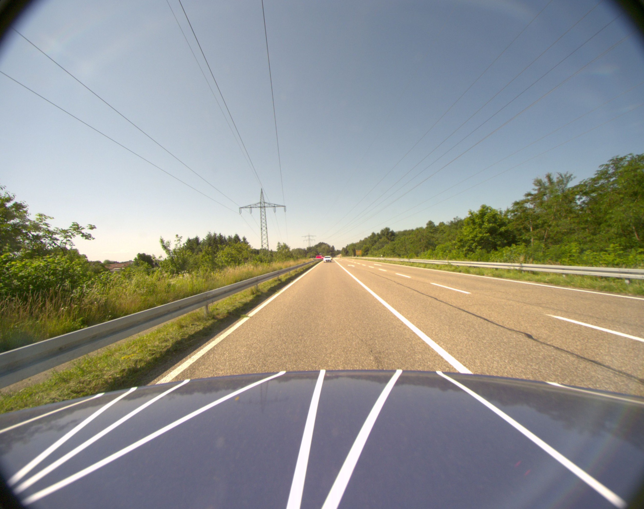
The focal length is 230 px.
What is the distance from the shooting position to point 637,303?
20.7ft

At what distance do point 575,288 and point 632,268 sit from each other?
2423 mm

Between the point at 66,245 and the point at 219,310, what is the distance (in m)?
9.84

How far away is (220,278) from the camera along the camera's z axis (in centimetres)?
1568

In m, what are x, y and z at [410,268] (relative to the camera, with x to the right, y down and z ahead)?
(8.49, 1.14, 22.05)

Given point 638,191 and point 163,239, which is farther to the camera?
point 163,239

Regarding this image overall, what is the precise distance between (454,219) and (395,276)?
60.8 metres

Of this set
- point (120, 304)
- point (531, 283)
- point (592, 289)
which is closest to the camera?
point (120, 304)

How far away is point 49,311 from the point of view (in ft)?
19.0

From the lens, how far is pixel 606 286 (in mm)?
7631

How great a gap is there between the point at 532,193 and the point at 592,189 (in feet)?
12.9

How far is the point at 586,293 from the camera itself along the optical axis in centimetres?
789

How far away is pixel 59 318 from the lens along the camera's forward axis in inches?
232

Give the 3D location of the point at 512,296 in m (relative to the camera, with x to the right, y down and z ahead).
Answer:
(6.52, 1.36, 7.78)

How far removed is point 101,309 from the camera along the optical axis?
22.0 feet

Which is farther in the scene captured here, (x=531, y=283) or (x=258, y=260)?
(x=258, y=260)

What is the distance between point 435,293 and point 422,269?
1249 centimetres

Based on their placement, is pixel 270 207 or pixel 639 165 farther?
pixel 270 207

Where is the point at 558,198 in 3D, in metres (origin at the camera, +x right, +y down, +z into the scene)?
(18.78, -4.64, 18.09)

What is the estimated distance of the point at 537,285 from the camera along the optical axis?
389 inches

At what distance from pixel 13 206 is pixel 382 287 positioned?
18.8m

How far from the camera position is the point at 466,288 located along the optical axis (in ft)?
32.2

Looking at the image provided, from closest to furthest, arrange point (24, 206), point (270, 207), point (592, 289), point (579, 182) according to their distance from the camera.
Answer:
point (592, 289) < point (24, 206) < point (579, 182) < point (270, 207)
